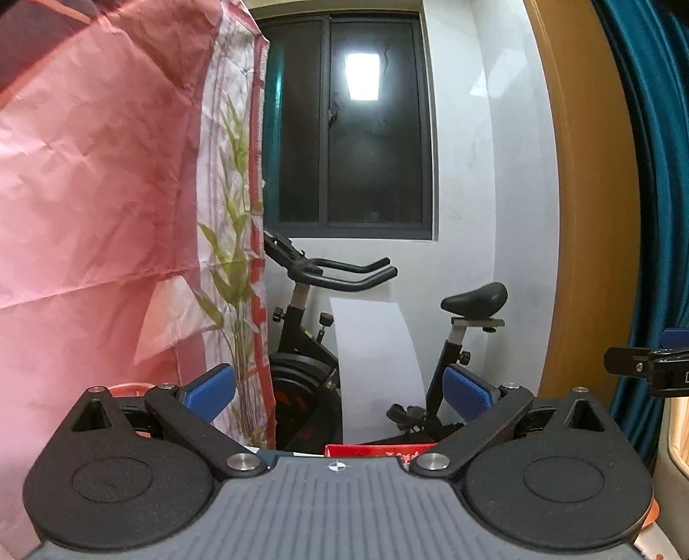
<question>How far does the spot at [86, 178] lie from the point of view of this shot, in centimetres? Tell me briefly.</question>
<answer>Approximately 29.7 centimeters.</answer>
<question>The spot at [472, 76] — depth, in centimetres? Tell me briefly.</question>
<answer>Somewhere near 119.7 centimeters.</answer>
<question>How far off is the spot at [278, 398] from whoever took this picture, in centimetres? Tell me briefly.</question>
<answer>Around 118.9 centimeters.</answer>
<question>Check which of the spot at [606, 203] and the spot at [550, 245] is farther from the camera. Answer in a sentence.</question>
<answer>The spot at [550, 245] is the farther one.</answer>
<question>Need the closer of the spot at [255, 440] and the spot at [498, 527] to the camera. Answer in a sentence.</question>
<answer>The spot at [498, 527] is closer.</answer>
